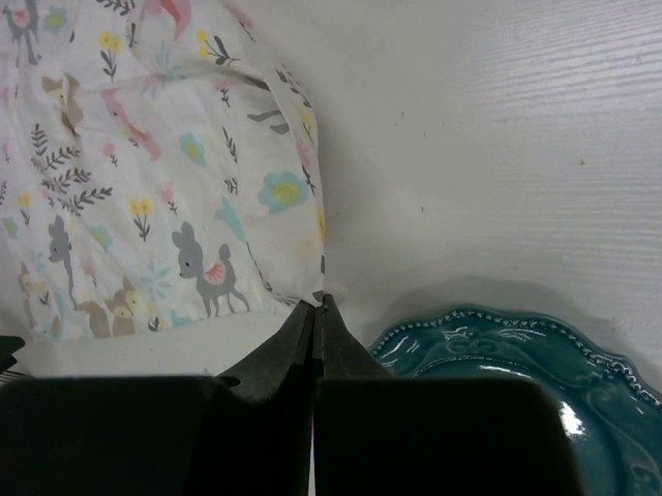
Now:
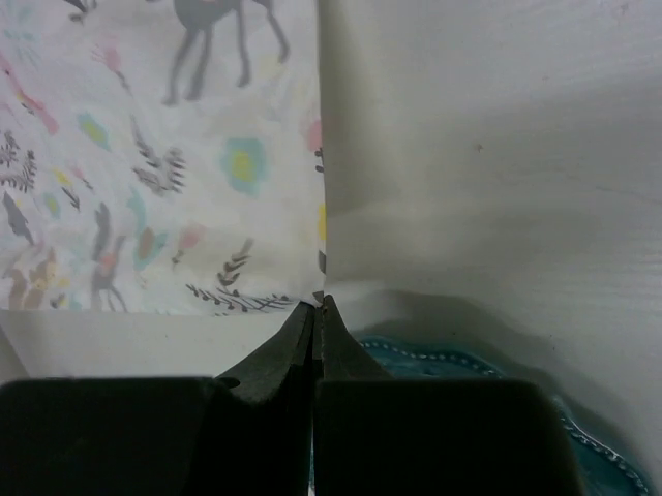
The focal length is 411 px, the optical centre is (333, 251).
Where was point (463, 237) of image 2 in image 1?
[555, 232]
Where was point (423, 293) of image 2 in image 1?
[507, 279]
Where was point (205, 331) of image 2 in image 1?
[250, 313]
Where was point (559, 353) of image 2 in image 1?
[618, 334]
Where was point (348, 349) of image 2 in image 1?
on the gripper
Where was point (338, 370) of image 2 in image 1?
on the gripper
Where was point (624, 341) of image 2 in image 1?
out of view
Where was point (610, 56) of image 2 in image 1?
out of view
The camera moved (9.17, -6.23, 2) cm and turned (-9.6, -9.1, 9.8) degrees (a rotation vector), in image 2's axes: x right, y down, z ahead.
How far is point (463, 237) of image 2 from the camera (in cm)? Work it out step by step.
In image 1: (555, 232)
Lens distortion: small
Corrected for the turn = (555, 232) rotated by (9.6, 9.1, -9.8) degrees = (643, 106)
Disparity in x = 643 - 463 = 180 px
Pixels from centre = 643 - 333 = 310 px
Depth = (focal length · move right - pixels from centre · move ahead) / disparity = (411 · 9.17 - 310 · 2) / 180 = (3768.87 - 620) / 180 = 3148.87 / 180 = 17.5 cm
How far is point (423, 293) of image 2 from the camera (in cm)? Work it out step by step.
In image 1: (507, 279)
Lens distortion: small
Corrected for the turn = (507, 279) rotated by (9.6, 9.1, -9.8) degrees = (589, 171)
Disparity in x = 589 - 423 = 166 px
Pixels from centre = 589 - 333 = 256 px
Depth = (focal length · move right - pixels from centre · move ahead) / disparity = (411 · 9.17 - 256 · 2) / 166 = (3768.87 - 512) / 166 = 3256.87 / 166 = 19.6 cm
